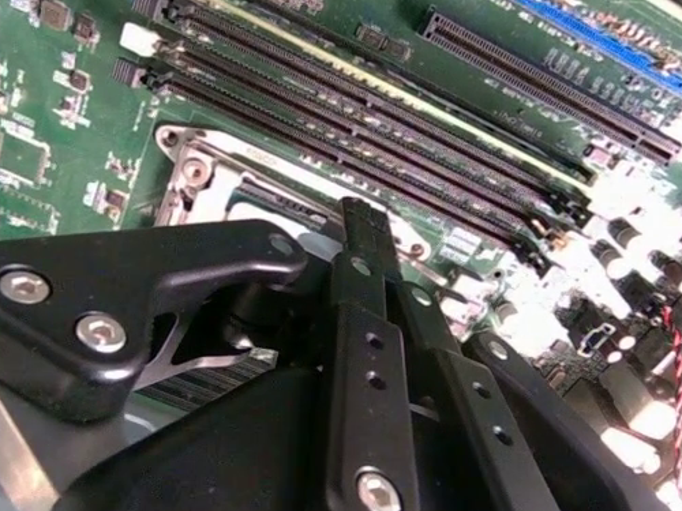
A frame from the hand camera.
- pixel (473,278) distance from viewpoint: 0.20 meters
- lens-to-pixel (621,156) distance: 0.18 meters
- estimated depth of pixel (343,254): 0.12 meters
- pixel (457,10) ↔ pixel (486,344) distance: 0.10 meters
